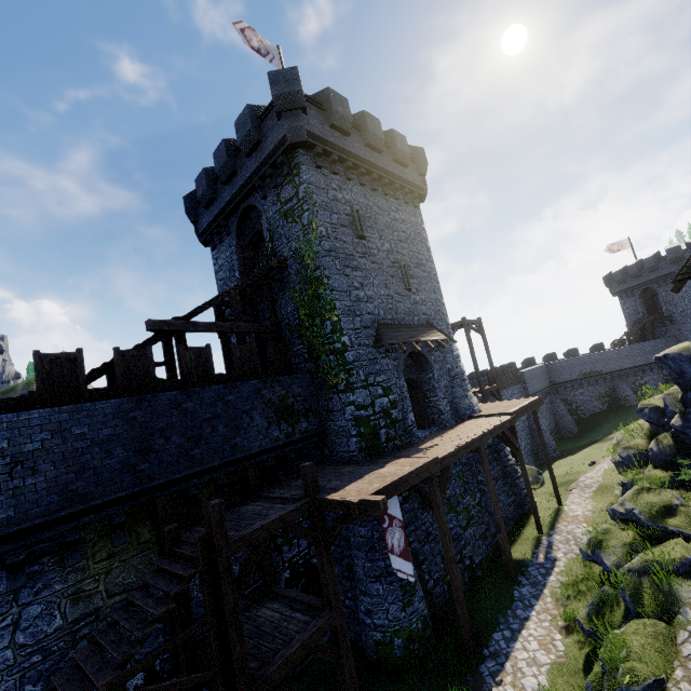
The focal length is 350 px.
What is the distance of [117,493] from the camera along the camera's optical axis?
9.10 metres

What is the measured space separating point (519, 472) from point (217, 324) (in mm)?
18077

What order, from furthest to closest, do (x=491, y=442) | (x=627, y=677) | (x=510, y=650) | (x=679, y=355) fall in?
(x=491, y=442), (x=679, y=355), (x=510, y=650), (x=627, y=677)

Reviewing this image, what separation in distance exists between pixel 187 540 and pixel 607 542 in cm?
1355

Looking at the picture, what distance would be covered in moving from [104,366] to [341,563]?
11038 mm

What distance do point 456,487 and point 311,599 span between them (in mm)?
8599

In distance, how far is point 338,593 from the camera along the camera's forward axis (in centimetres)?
988

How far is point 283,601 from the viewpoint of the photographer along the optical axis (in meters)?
10.8

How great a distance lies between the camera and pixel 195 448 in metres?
10.9

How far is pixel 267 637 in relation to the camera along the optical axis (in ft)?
30.5

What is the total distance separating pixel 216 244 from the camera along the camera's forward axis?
21.3 m

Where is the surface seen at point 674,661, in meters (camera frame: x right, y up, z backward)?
(7.08, -6.80, -7.44)

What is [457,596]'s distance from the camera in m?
11.1

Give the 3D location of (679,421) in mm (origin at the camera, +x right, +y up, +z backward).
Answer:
(12936, -2947, -13375)

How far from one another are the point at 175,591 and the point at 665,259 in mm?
56081

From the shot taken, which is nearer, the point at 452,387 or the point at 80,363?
the point at 80,363

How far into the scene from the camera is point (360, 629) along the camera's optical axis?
12.2 m

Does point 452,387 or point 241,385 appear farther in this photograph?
point 452,387

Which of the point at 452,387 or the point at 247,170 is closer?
the point at 247,170

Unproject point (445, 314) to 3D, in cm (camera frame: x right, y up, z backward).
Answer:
(608, 187, -2103)

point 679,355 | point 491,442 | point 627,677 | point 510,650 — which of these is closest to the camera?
point 627,677

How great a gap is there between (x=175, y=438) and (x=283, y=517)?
4171 mm

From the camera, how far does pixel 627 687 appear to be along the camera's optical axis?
7.14 metres
